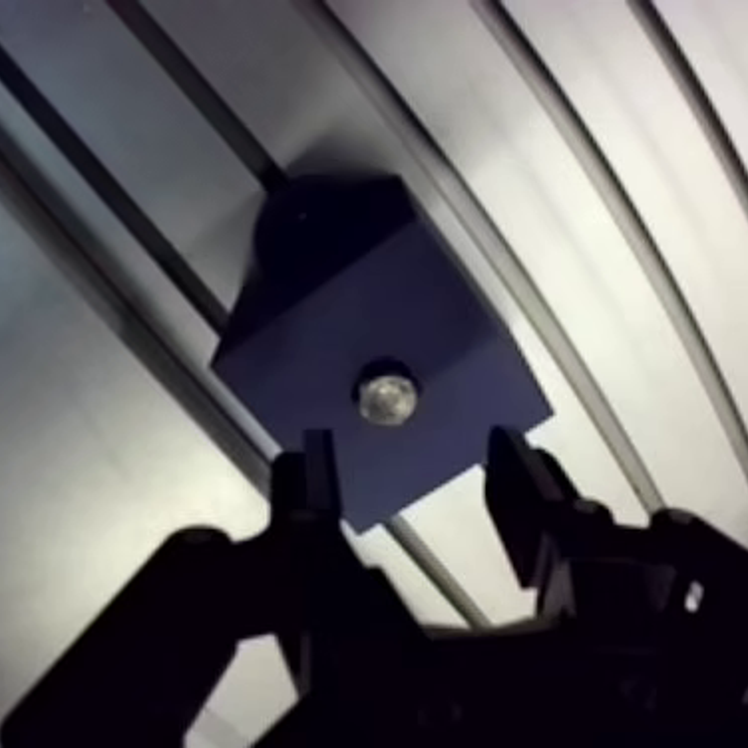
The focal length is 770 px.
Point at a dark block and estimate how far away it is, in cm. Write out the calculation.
Location: (359, 297)
Endpoints: (256, 415), (460, 270)
Size in the image = sqrt((460 - 256)^2 + (415 - 270)^2) = 250 px
Actual size ≈ 7.2 cm
Depth = focal length * actual size / size in the image = 770 * 7.2 / 250 = 22.2 cm
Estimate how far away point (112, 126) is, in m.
0.262
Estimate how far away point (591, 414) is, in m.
0.300
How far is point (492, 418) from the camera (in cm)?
22.1
